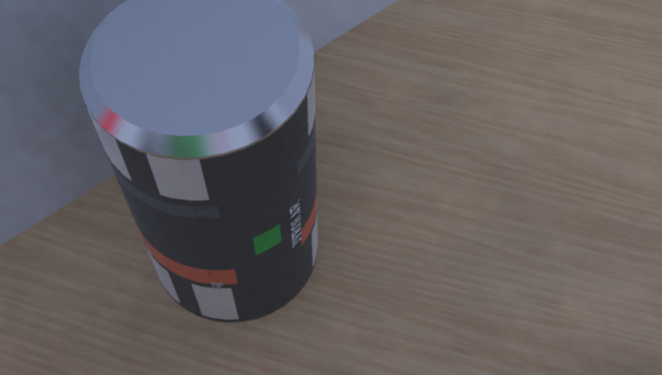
[INFO] estimated depth of the can at column 211, row 145: 202 mm
[INFO] the spot at pixel column 511, row 96 vs the spot at pixel column 90, row 101 closest: the spot at pixel column 90, row 101
[INFO] the spot at pixel column 64, row 54 depth value: 273 mm
[INFO] farthest of the spot at pixel column 6, row 262 and the spot at pixel column 28, row 5: the spot at pixel column 6, row 262
